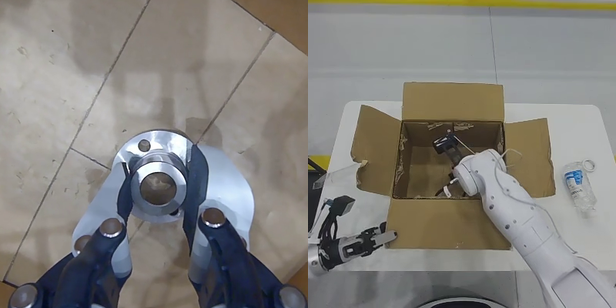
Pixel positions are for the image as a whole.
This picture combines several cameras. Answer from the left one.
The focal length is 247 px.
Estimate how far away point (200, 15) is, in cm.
12.6
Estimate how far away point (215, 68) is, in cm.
13.4
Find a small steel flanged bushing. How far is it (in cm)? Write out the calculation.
Position in the image: (156, 185)
Edges: (143, 219), (157, 128)
Apparent span = sqrt((157 - 143)**2 + (219 - 128)**2) = 92 px
Real span ~ 4.9 cm
Depth = focal length * real span / apparent span = 247 * 4.9 / 92 = 13.2 cm
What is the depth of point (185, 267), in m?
0.171
